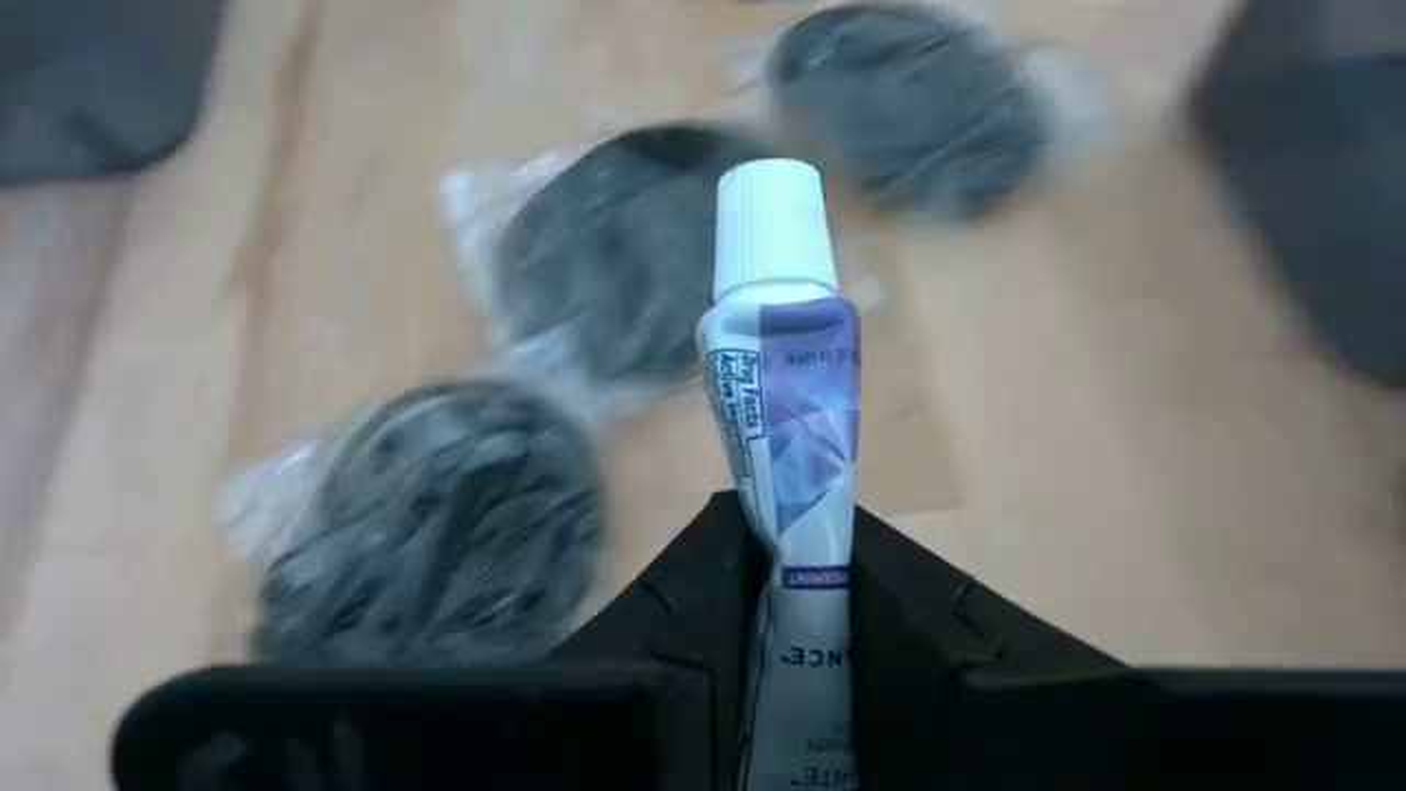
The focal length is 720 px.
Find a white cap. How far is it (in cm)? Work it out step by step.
Location: (774, 231)
Endpoints: (716, 230), (823, 222)
Apparent span = √((823 - 716)² + (230 - 222)²) = 107 px
Real span ≈ 1.6 cm
Distance = focal length × real span / apparent span = 720 × 1.6 / 107 = 10.8 cm
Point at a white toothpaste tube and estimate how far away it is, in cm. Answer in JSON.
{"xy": [778, 330], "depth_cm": 8.9}
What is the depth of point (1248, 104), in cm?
20.0
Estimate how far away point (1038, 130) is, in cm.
22.1
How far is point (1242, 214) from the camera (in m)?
0.209
